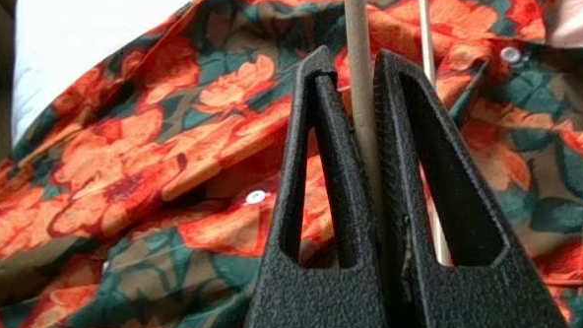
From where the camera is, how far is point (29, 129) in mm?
553

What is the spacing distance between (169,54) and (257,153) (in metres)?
0.155

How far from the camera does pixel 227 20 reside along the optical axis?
0.531 m

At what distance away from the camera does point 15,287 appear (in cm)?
43.4

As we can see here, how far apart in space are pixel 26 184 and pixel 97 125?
70mm

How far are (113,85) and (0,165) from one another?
4.46 inches

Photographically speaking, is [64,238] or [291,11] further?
[291,11]

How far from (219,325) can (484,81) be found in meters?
0.216

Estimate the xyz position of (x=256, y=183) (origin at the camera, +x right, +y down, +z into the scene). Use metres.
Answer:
(-0.023, 0.012, 0.429)

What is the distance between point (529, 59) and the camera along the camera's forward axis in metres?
0.407

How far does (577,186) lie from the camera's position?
1.159 feet

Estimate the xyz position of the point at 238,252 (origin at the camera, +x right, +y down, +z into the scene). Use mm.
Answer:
(-31, 52, 390)

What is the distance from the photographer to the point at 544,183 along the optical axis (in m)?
0.360

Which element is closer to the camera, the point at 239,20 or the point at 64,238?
the point at 64,238

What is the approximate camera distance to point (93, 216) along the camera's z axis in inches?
17.28

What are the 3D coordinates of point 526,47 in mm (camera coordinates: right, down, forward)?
(155, -77, 408)

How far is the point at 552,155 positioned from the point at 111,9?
0.436 m

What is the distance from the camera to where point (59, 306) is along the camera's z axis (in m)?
0.414

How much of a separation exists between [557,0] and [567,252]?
202 millimetres

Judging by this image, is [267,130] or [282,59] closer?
[267,130]

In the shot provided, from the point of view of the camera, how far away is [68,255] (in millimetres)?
430
